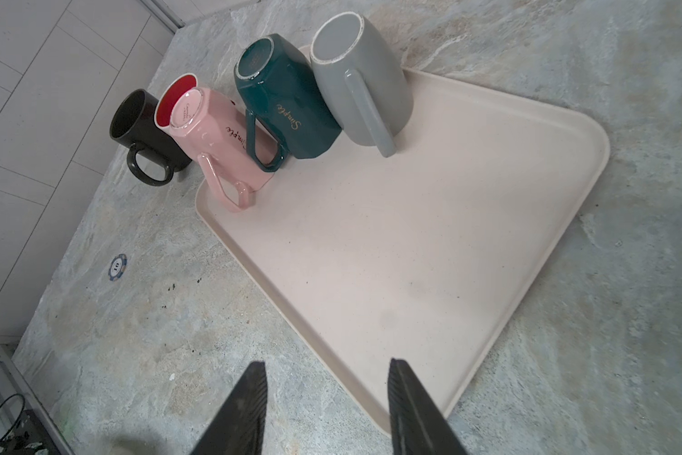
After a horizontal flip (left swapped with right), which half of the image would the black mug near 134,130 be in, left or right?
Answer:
Right
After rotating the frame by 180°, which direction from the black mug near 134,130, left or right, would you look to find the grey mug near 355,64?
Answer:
Left
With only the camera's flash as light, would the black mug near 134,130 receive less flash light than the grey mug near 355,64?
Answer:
Yes
